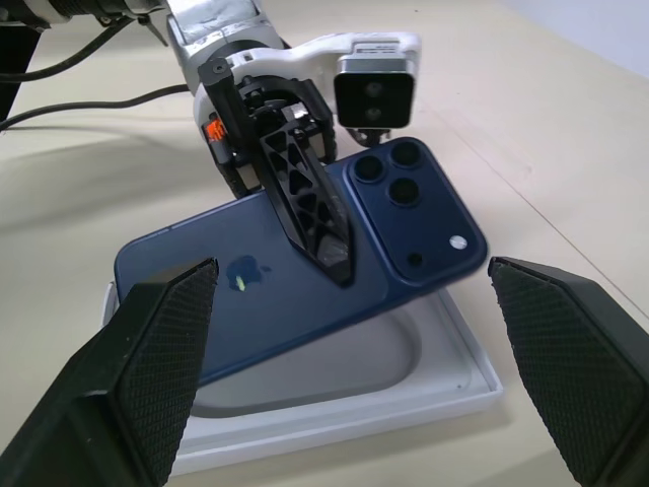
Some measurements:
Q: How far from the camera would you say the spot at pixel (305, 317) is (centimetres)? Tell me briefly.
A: Along the camera's viewing axis, the spot at pixel (305, 317) is 15.1 centimetres out.
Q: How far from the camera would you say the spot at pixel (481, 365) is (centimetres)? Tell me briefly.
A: Along the camera's viewing axis, the spot at pixel (481, 365) is 19.7 centimetres out.
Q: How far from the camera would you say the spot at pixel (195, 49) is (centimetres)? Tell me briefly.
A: Along the camera's viewing axis, the spot at pixel (195, 49) is 21.1 centimetres out.
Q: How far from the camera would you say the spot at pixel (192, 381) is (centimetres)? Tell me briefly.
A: Along the camera's viewing axis, the spot at pixel (192, 381) is 8.1 centimetres out.
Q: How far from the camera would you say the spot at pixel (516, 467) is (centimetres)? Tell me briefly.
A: Along the camera's viewing axis, the spot at pixel (516, 467) is 16.6 centimetres out.
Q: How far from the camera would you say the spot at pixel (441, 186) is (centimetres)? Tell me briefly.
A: Along the camera's viewing axis, the spot at pixel (441, 186) is 16.2 centimetres out.
